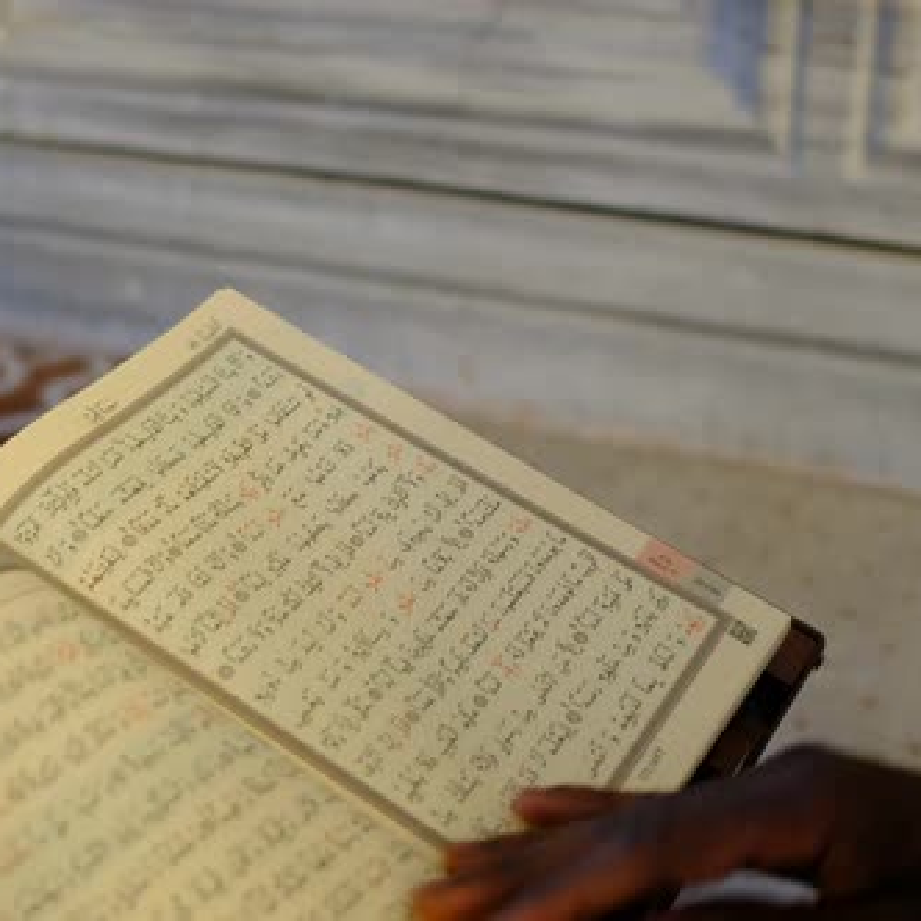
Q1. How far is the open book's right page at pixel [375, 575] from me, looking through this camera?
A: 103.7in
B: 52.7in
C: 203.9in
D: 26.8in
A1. D

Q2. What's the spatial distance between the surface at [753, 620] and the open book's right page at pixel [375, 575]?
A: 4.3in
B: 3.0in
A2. A

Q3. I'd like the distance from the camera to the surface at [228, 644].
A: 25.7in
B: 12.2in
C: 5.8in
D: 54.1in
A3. A

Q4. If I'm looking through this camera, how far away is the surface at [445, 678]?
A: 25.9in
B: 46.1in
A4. A

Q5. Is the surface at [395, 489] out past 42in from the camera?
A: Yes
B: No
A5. B

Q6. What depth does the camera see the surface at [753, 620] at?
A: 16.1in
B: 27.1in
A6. B

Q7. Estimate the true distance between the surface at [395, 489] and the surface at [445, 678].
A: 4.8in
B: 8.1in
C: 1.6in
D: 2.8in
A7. D

